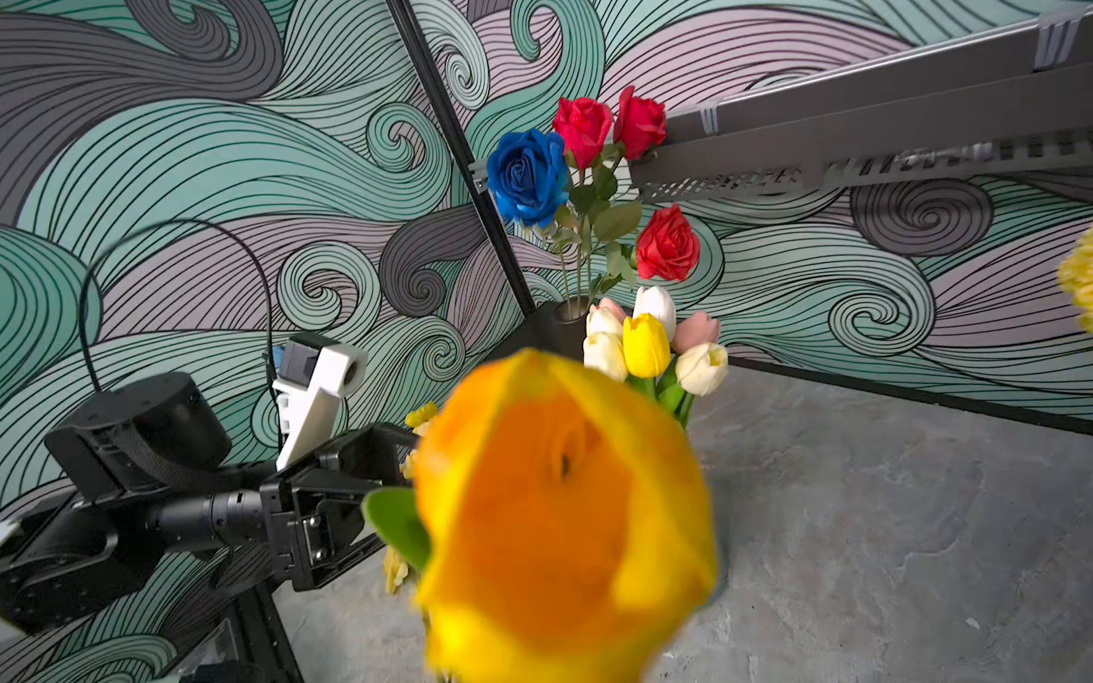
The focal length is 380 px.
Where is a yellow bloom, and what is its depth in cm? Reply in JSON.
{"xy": [646, 349], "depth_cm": 27.5}
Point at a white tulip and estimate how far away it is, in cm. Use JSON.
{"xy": [703, 363], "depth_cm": 26.6}
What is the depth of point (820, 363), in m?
0.626
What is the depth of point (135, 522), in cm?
26.2
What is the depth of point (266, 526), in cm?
26.0
